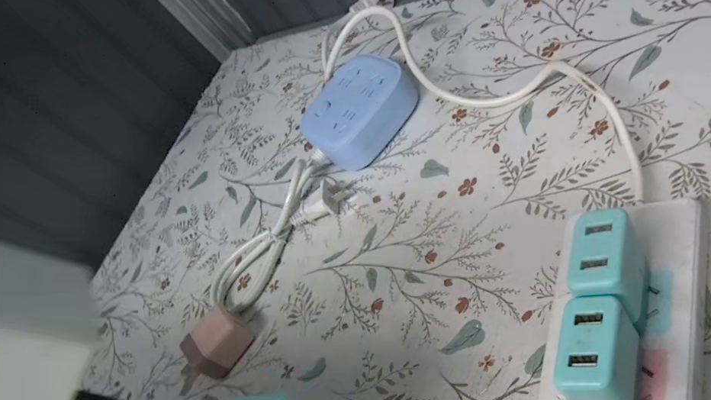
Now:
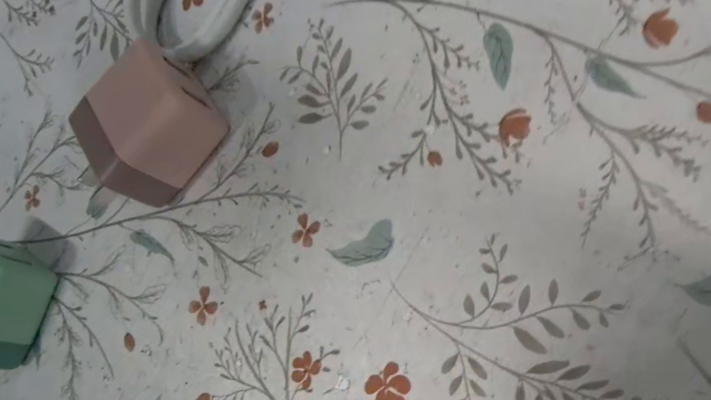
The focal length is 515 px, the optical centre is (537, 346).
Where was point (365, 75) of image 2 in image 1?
[317, 300]
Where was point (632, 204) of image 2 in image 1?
[421, 323]
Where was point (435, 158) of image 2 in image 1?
[345, 326]
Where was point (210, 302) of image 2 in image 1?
out of view
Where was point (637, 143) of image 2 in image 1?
[423, 300]
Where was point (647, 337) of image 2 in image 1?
[426, 374]
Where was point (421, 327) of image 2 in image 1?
[336, 399]
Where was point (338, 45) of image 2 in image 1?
[306, 290]
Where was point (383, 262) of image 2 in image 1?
[321, 376]
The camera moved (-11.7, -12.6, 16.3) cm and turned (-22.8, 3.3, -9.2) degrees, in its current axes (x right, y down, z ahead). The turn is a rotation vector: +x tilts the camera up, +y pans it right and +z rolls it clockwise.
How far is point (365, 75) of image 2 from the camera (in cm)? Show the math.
Same point in image 1: (317, 300)
Lens distortion: small, but non-square pixels can throw off triangulation
Estimated depth ≈ 19.5 cm
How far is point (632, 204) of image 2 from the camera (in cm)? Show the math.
Same point in image 1: (421, 323)
Lens distortion: small, but non-square pixels can throw off triangulation
Estimated depth ≈ 15.8 cm
